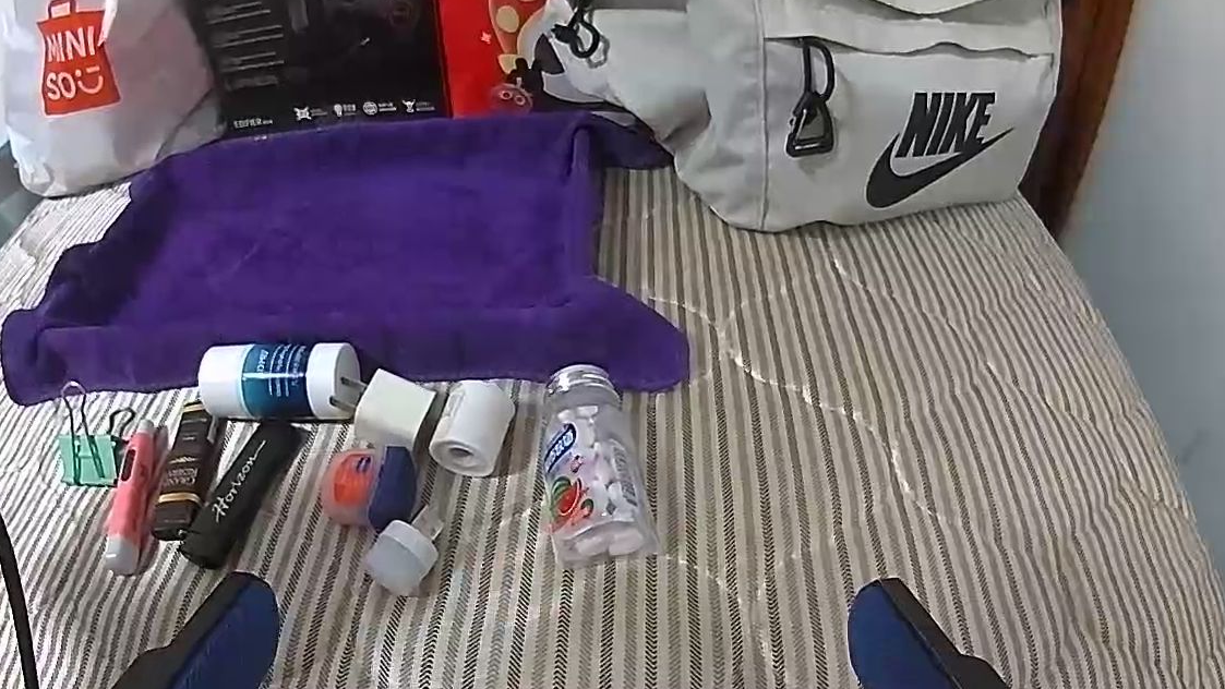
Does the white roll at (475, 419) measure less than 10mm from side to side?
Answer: No
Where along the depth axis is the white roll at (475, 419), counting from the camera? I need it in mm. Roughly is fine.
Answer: Approximately 272mm
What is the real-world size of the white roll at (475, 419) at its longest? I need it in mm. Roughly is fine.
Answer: Approximately 41mm
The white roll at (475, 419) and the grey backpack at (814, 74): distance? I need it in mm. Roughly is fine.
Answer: Approximately 253mm
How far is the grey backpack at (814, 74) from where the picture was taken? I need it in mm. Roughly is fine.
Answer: Approximately 315mm
